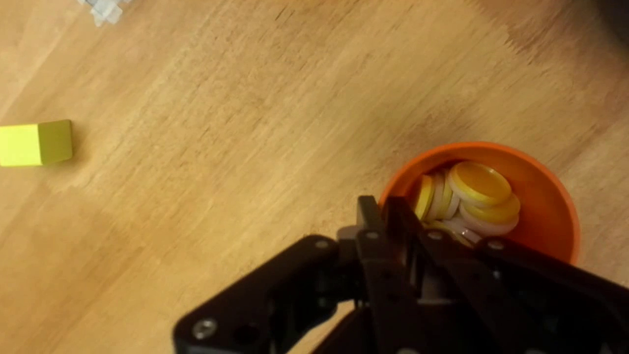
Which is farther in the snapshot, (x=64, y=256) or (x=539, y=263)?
(x=64, y=256)

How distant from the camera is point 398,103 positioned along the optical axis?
0.766ft

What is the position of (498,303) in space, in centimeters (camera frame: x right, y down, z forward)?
(4.4, 3.0, 8.7)

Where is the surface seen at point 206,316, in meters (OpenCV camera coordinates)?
(-0.027, 0.034, 0.088)

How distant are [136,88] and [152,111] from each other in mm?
20

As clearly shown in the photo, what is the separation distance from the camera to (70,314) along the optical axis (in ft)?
0.945

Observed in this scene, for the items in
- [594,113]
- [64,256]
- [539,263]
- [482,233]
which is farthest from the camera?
[64,256]

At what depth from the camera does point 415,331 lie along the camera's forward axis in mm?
75

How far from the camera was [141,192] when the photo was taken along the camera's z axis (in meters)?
0.268

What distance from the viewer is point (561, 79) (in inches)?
8.52

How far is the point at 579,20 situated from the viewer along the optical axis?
212 millimetres

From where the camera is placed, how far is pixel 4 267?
294 mm

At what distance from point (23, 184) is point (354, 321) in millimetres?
310

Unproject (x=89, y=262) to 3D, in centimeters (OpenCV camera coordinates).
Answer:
(-17.6, 6.5, 28.1)

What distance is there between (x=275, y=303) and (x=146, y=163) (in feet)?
0.685

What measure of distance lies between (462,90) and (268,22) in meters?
0.135

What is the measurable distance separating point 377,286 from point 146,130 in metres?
0.229

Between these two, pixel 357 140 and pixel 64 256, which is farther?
pixel 64 256

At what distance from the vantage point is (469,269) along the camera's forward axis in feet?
0.332

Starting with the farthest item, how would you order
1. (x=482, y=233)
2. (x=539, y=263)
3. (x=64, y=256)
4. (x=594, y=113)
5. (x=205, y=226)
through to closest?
1. (x=64, y=256)
2. (x=205, y=226)
3. (x=594, y=113)
4. (x=482, y=233)
5. (x=539, y=263)

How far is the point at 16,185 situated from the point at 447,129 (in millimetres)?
327

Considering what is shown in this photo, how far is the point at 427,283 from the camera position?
0.122 m

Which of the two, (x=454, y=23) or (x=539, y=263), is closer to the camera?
(x=539, y=263)
